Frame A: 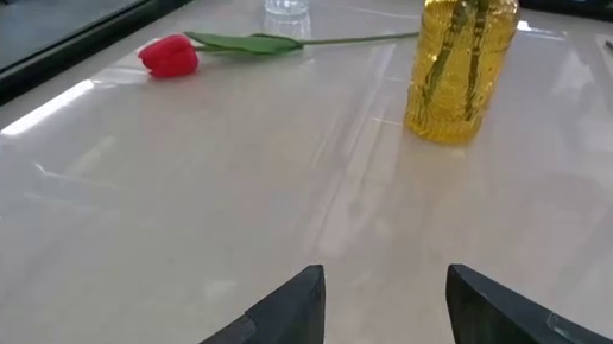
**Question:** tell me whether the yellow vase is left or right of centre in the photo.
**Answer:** right

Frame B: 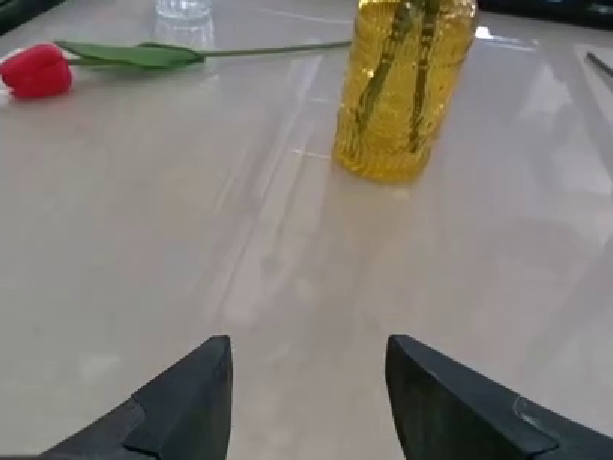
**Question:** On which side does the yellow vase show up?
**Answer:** right

